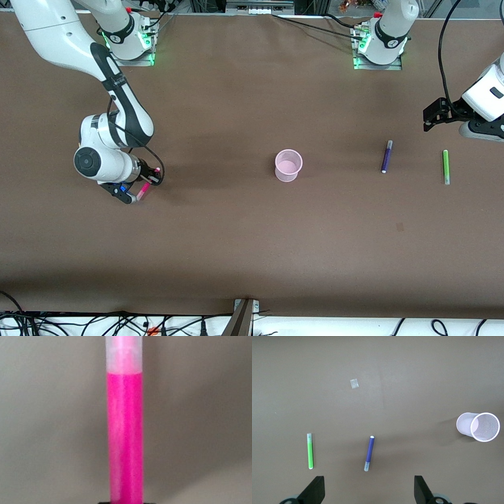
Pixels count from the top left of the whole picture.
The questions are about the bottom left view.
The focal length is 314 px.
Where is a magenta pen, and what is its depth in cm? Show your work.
Position in the image: (126, 448)
Edges: (108, 427), (143, 427)
Size in pixels = 143 − 108 = 35 px
Real size ≈ 1.5 cm
Distance = focal length × real size / size in pixels = 314 × 1.5 / 35 = 13.5 cm
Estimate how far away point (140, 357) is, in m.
0.13
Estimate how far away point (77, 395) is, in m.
0.16
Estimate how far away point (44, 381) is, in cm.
16.0
